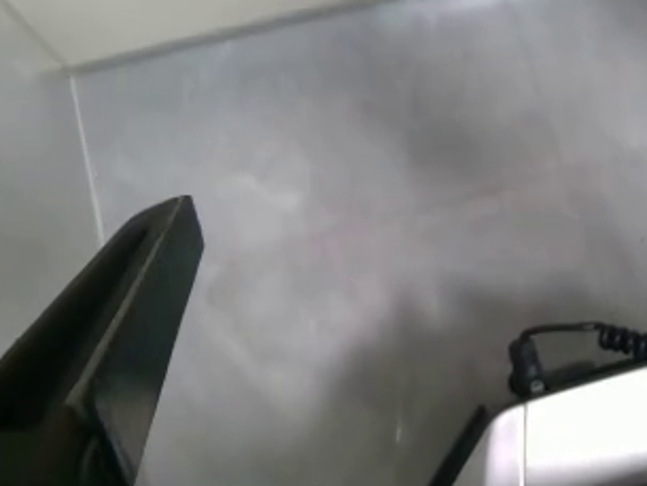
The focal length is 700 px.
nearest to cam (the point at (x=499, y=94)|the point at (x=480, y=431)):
The point at (x=480, y=431).
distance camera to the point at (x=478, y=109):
84.4 centimetres.
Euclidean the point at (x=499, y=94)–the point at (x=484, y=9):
11.5 centimetres.
